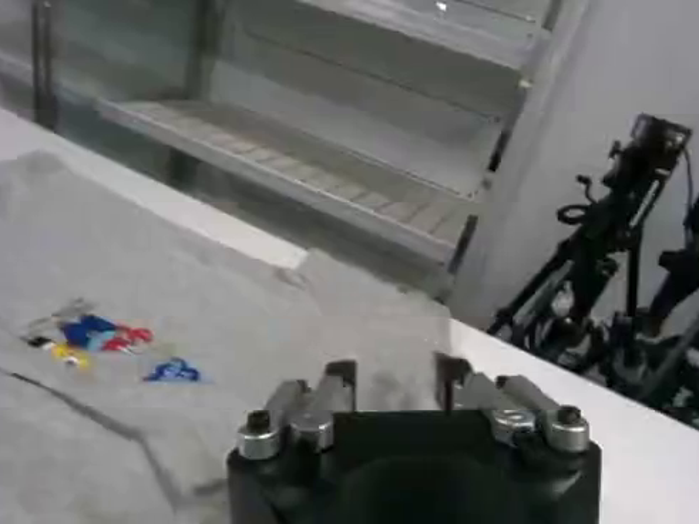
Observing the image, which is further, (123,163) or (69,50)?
(123,163)

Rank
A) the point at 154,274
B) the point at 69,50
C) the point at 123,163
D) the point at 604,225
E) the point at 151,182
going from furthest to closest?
the point at 123,163 > the point at 69,50 > the point at 604,225 > the point at 151,182 > the point at 154,274

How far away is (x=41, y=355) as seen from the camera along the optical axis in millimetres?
327

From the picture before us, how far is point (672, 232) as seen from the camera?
111.1 centimetres

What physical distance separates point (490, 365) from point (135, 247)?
1.207 feet

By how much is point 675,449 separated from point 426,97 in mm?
986

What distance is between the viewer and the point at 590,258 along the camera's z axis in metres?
0.817

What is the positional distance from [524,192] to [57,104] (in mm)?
1146

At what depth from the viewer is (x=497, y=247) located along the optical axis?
1312 mm

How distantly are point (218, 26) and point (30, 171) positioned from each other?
38.65 inches

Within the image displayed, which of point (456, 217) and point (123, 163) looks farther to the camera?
point (123, 163)

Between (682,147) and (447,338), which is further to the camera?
(682,147)

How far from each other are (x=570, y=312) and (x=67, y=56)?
117.9 cm

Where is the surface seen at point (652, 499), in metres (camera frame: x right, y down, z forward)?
(0.234, 0.183, 0.339)

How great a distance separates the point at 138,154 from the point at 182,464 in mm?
1267

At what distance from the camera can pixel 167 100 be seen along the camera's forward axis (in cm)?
134.9

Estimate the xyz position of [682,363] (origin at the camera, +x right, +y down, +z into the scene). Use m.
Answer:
(0.688, 0.210, 0.910)

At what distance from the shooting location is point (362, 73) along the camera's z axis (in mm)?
1240

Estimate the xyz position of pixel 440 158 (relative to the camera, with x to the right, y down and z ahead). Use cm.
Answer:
(23.8, -26.6, 121.2)

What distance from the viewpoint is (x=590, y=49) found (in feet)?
3.752

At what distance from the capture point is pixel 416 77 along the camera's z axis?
1184 mm

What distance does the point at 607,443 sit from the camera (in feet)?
1.264

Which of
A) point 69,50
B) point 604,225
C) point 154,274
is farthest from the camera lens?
point 69,50
